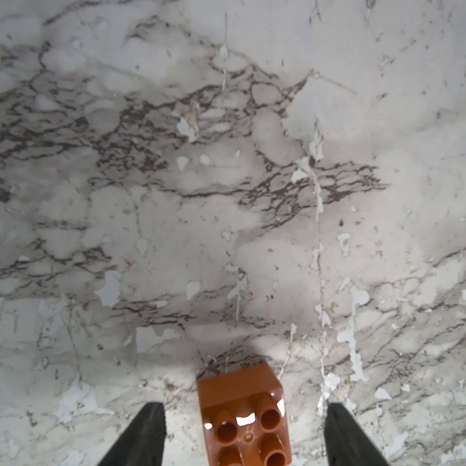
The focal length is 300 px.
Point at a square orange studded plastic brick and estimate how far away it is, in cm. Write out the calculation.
Pixel: (243, 410)
Endpoints: (203, 432), (286, 420)
Apparent size = sqrt((286 - 203)**2 + (432 - 420)**2) = 84 px
True size ~ 2.9 cm
Distance from the camera = focal length * true size / apparent size = 300 * 2.9 / 84 = 10.4 cm
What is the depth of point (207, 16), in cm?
11.8
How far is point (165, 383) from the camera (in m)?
0.127
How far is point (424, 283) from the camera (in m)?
0.150
